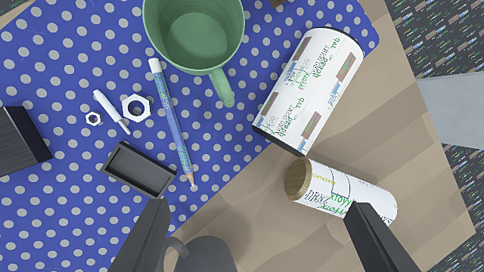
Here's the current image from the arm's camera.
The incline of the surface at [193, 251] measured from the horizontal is 84 degrees.
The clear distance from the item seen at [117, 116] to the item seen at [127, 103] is 0.2 inches.
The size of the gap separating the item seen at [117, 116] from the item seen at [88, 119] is 0.3 inches.
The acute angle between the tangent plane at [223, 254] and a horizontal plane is 84 degrees.
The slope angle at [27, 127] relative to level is 90 degrees.
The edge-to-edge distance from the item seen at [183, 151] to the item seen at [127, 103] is 0.4 inches.
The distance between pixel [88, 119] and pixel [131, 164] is 2.4 inches.
